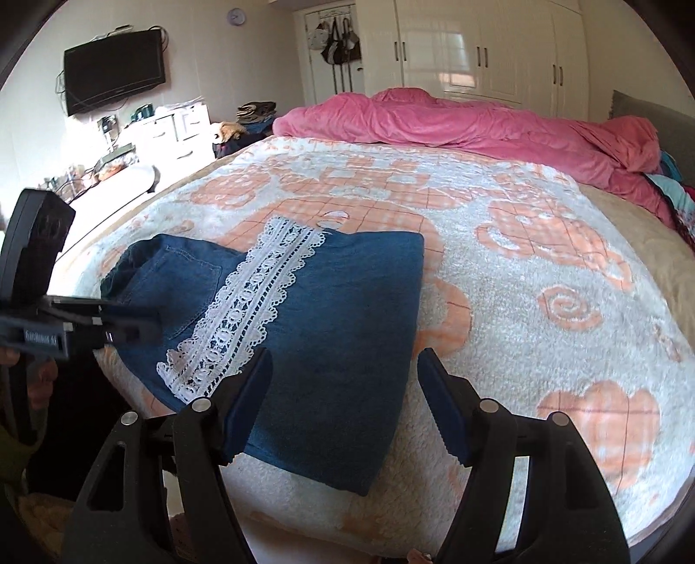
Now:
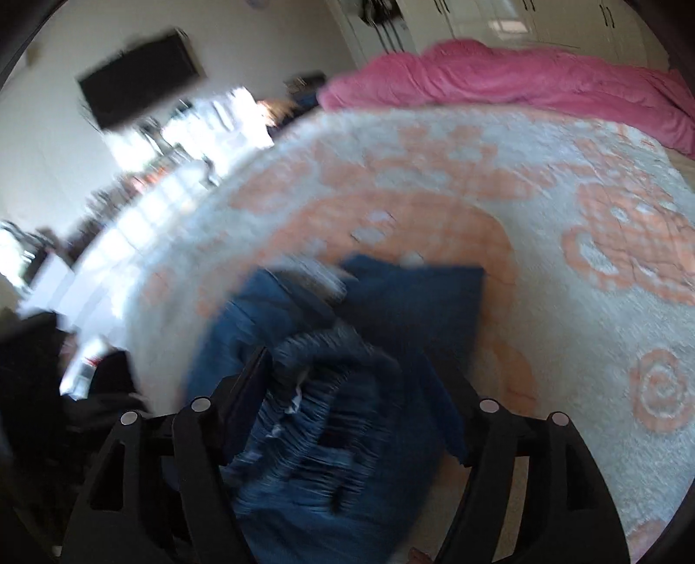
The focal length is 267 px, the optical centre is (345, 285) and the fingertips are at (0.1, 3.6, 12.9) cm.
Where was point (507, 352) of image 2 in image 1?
[444, 285]
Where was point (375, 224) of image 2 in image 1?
[333, 218]
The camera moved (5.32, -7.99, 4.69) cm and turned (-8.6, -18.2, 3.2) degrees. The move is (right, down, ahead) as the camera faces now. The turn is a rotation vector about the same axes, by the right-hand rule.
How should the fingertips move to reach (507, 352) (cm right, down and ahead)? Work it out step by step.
Same point in image 1: (444, 285)
Lens distortion: too large to triangulate
Depth: about 14.0 cm
Right of the camera: about 10.1 cm
Down from the camera: about 4.2 cm
Offset = (right, down, depth) - fingertips = (10.1, 4.2, 14.0) - (0.1, 3.6, 12.9) = (10.0, 0.6, 1.1) cm
Is that point where the fingertips would close? no
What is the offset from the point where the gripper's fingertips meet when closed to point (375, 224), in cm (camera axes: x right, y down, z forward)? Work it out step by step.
Same point in image 1: (333, 218)
Lens distortion: small
Without the rotation = (333, 218) rotated by (8.6, 18.2, -3.2) degrees = (416, 168)
Disparity in y = 168 - 224 = -56 px
Pixels from centre = 168 - 285 = -117 px
Depth = (focal length * move down - pixels from centre * move ahead) / disparity = (267 * (-7.99) - (-117) * 4.69) / (-56) = (-2133.33 - (-548.73)) / (-56) = -1584.6 / (-56) = 28.3 cm
Right of the camera: about 3.2 cm
Down from the camera: about -6.6 cm
Offset = (right, down, depth) - fingertips = (3.2, -6.6, 28.3) - (0.1, 3.6, 12.9) = (3.1, -10.2, 15.4) cm
Is that point where the fingertips would close? no
